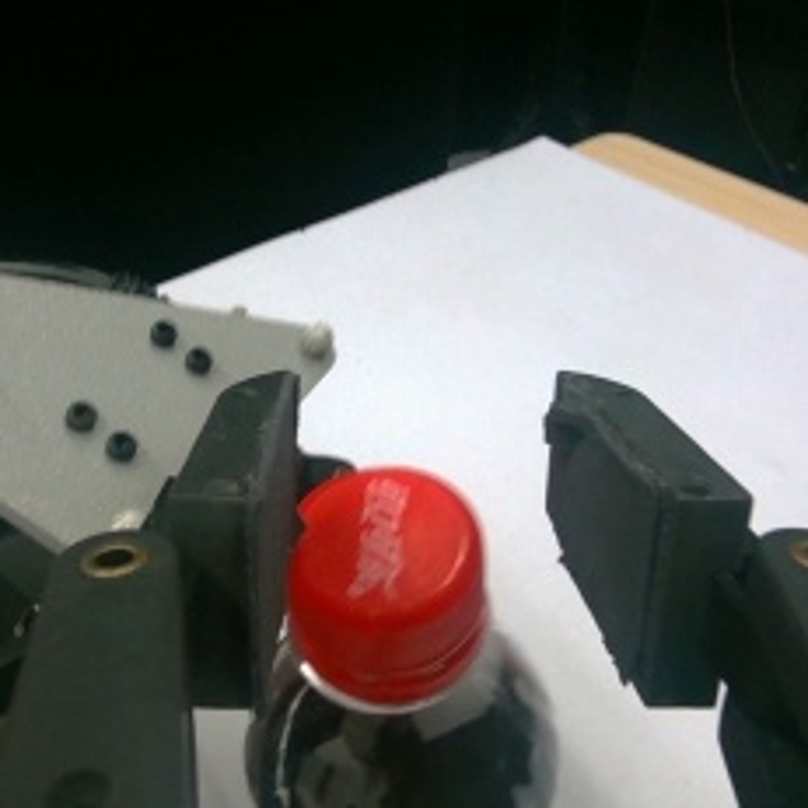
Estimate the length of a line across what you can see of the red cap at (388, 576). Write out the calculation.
Actual size ≈ 3.5 cm
Edges: (388, 470), (388, 704)
Size in the image = 704 - 470 = 234 px
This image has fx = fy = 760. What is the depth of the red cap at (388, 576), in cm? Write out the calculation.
Depth = focal length * actual size / size in the image = 760 * 3.5 / 234 = 11.4 cm
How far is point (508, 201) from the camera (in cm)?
55.7
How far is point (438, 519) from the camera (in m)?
0.115
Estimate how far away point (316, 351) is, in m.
0.134
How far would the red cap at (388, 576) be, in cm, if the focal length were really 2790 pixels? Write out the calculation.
Depth = focal length * actual size / size in the image = 2790 * 3.5 / 234 = 41.7 cm
